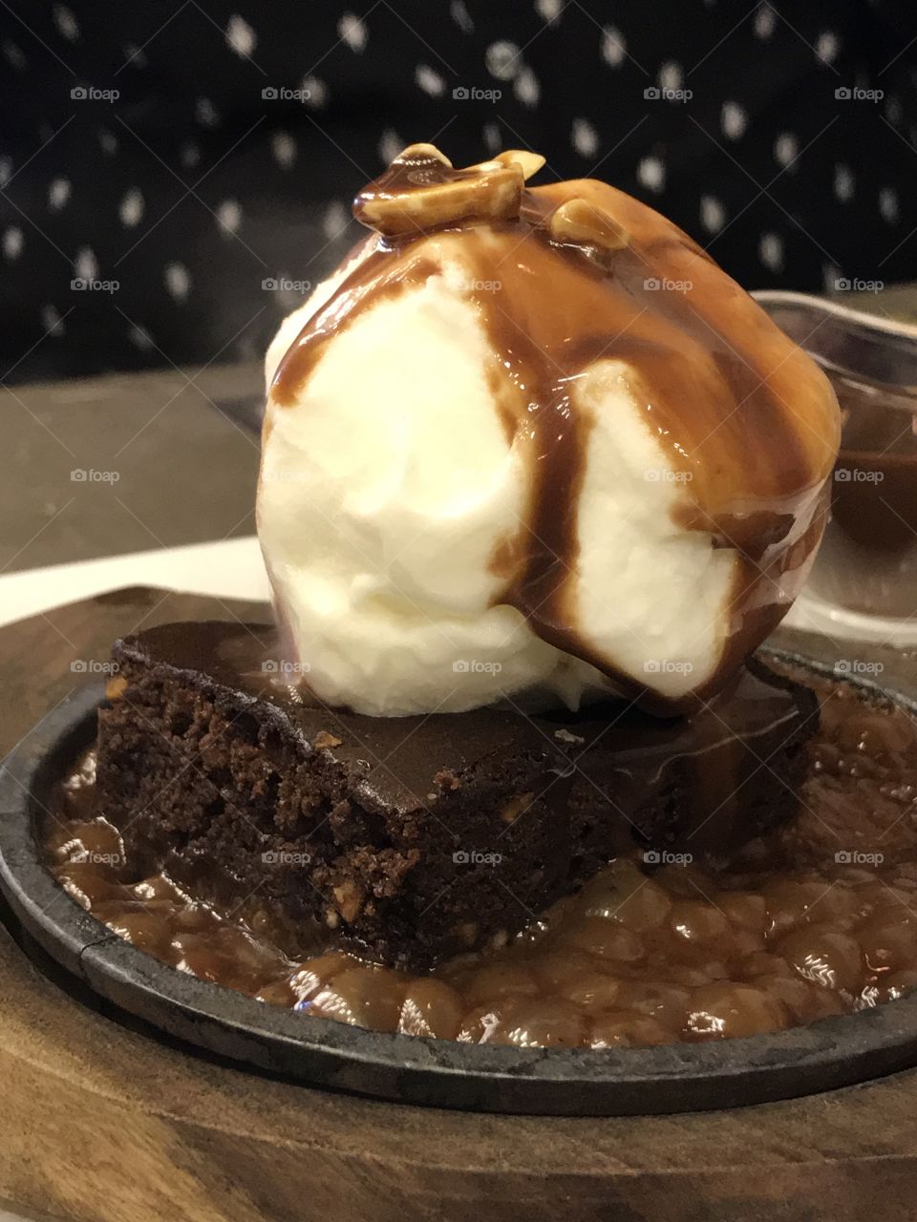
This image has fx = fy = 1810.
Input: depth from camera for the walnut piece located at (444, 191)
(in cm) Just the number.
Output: 22.3
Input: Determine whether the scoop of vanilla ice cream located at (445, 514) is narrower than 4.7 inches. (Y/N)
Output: Y
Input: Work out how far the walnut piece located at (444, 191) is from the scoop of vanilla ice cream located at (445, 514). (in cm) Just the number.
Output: 4.0
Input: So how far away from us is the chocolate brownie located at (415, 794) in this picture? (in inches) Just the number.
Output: 8.6
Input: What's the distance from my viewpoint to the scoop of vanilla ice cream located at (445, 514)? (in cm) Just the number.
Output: 21.9
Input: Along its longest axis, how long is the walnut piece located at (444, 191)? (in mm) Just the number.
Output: 24
